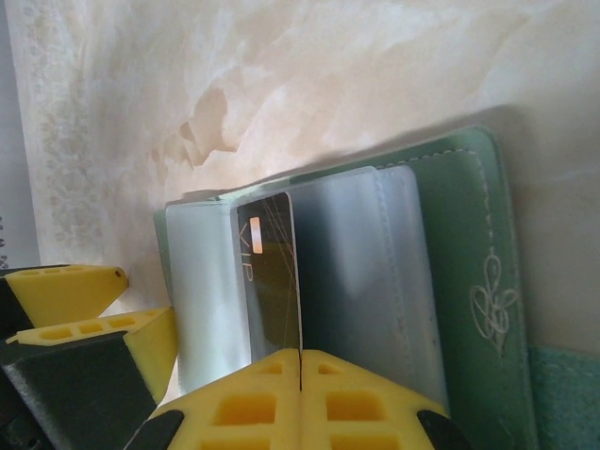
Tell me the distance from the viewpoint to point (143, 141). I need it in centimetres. 19.9cm
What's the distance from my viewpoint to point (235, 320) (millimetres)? 137mm
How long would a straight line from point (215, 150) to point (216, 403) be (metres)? 0.101m
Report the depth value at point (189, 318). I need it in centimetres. 16.1cm
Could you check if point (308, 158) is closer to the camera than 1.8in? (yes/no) no
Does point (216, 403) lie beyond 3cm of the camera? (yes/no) yes
